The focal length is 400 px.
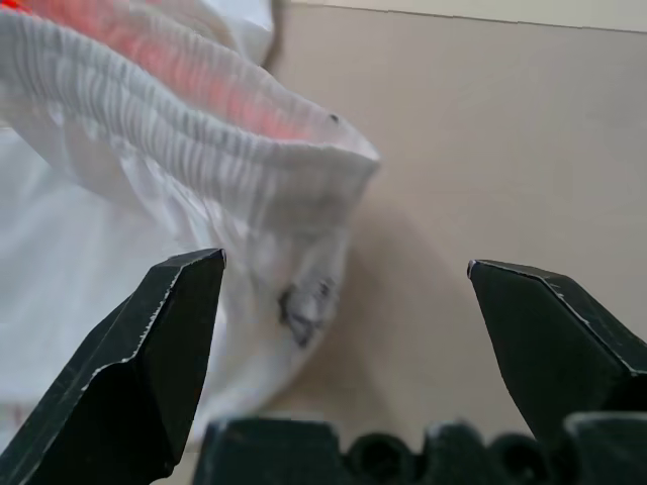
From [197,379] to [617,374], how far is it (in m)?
0.071

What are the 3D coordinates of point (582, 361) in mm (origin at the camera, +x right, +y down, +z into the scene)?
(42, 19, 64)

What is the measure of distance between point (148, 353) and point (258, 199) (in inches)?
1.90

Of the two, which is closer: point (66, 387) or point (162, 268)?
point (66, 387)

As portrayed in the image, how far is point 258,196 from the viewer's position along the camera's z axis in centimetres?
9.7

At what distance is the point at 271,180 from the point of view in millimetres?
95

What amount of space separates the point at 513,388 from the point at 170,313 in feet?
0.227

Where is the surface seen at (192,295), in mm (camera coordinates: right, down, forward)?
(-25, 10, 76)

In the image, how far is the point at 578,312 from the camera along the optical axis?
2.60 inches

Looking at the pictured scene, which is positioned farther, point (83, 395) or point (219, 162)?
point (219, 162)

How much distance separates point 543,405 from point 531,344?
0.011m

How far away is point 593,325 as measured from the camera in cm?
6.4

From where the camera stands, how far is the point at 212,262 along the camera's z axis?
9.0 centimetres

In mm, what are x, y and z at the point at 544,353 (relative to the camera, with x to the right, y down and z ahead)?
(41, 20, 73)

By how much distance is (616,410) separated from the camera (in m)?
0.059

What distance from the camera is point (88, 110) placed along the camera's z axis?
120 millimetres

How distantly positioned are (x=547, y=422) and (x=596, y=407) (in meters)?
0.013

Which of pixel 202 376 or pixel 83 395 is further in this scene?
pixel 202 376

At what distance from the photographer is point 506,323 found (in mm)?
86

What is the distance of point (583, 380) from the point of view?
0.209 ft

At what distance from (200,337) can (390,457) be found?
0.043 m
